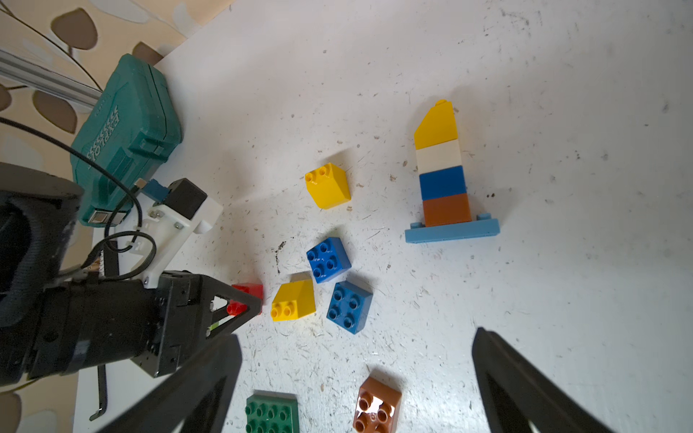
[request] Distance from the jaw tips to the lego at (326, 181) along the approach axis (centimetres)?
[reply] The lego at (326, 181) is 15.7 cm ahead.
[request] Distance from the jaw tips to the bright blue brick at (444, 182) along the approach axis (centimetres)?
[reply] The bright blue brick at (444, 182) is 11.0 cm ahead.
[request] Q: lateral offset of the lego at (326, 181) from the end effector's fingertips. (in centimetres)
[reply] About 2.7 cm left.
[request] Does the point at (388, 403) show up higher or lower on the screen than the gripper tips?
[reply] In the photo, the point at (388, 403) appears lower than the gripper tips.
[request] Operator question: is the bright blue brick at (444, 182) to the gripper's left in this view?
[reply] No.
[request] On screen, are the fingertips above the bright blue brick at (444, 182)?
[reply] No.
